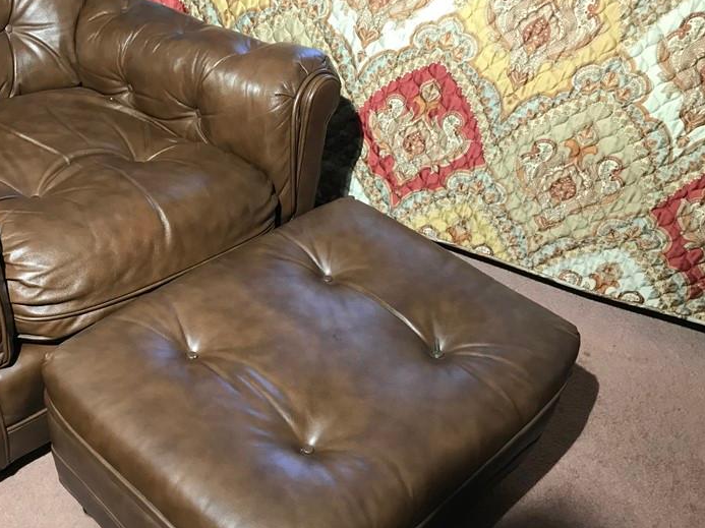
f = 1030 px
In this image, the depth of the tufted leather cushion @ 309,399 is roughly 1190 millimetres.
